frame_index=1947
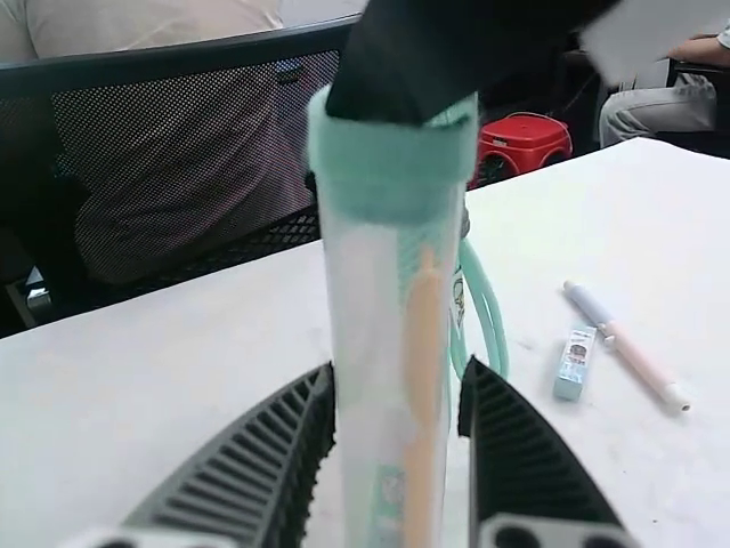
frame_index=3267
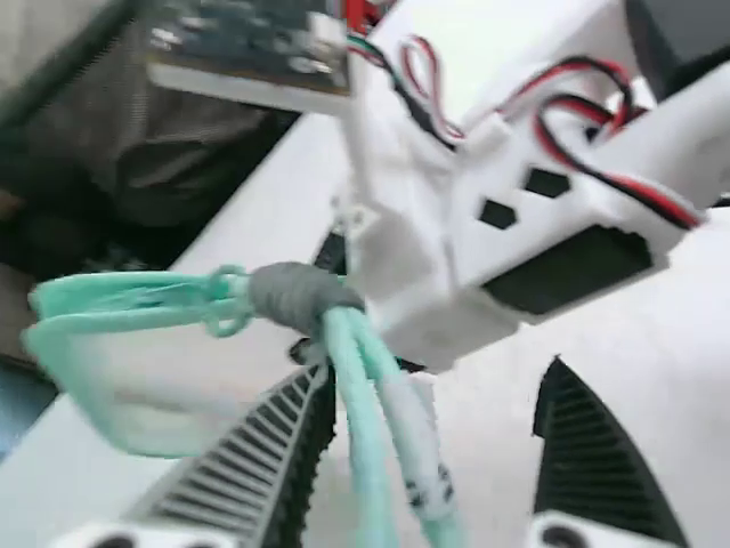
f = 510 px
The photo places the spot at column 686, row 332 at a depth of 287 mm.
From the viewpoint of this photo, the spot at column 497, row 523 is 287 mm away.
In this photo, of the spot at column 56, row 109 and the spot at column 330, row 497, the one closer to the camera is the spot at column 330, row 497.
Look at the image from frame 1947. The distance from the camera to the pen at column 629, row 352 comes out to 349 mm.
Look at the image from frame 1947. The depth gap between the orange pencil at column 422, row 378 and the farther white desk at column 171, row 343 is 324 mm.
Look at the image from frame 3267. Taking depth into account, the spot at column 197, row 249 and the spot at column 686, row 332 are 481 mm apart.
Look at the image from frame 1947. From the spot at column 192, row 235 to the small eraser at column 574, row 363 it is 590 mm.
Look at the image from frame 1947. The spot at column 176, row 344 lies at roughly 440 mm from the camera.
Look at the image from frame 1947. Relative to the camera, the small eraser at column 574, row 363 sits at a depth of 338 mm.
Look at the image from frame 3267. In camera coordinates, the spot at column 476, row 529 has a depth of 291 mm.
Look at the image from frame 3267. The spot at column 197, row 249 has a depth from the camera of 589 mm.
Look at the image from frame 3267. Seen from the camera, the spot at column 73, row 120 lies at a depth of 683 mm.
